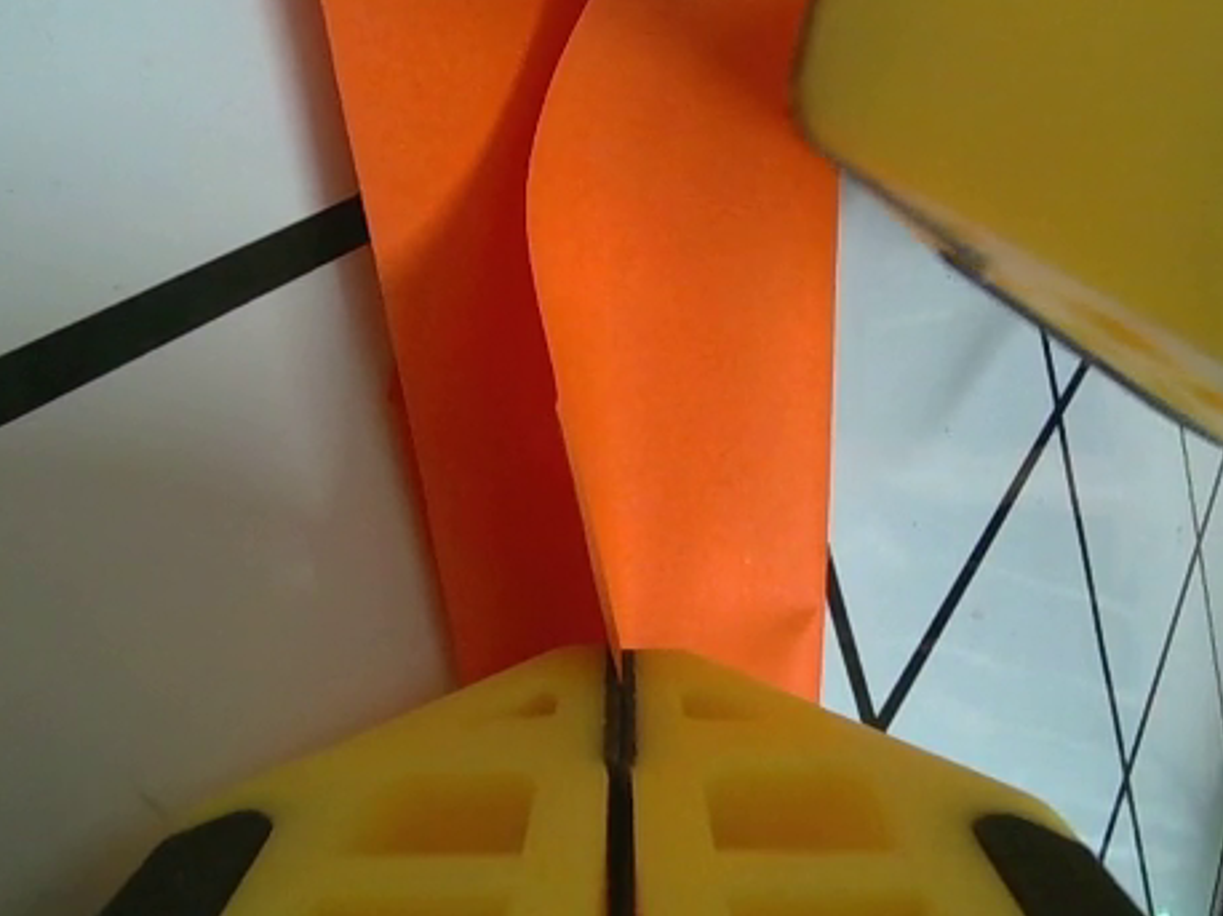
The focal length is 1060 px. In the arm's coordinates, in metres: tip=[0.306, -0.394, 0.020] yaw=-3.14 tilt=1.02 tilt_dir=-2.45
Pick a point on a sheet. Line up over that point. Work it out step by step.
Sheet: pixel (559, 68)
Going straight down, the gripper lands at: (531, 679)
Offset right in the picture ≈ -0.004 m
Offset up in the picture ≈ 0.058 m
Picture right, in the arm's axes = (cos(yaw), sin(yaw)) = (cos(-3.14), sin(-3.14)) = (-1.000, -0.002)
Picture up, in the arm's axes = (-sin(yaw), cos(yaw)) = (0.002, -1.000)
Move = offset right × picture right + offset up × picture up = -0.004 × (-1.000, -0.002) + 0.058 × (0.002, -1.000) = (0.004, -0.058) m
Goal = tip + move = (0.306, -0.394) + (0.004, -0.058) = (0.310, -0.452) m
Length of the move = √(0.004² + (-0.058)²) = 0.058 m
Lined up before the move (within 0.02 m)? 0.058 ≥ 0.02, so no
